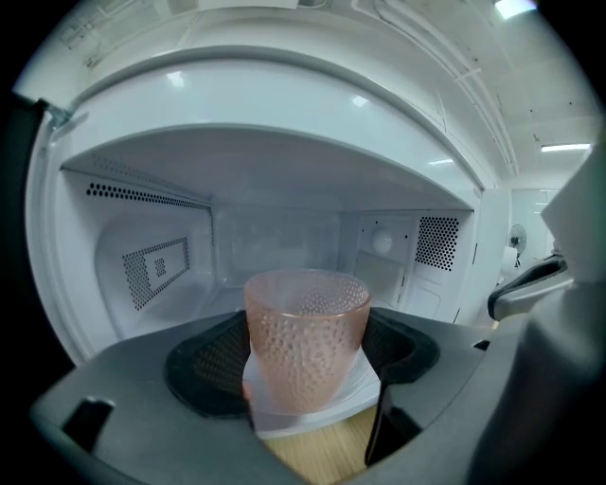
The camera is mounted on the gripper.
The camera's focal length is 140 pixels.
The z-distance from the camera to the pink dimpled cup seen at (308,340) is 2.1 inches.
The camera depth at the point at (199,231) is 8.7 inches.
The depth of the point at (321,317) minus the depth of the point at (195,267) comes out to -6.2 inches.
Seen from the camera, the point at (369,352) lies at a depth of 2.6 inches.
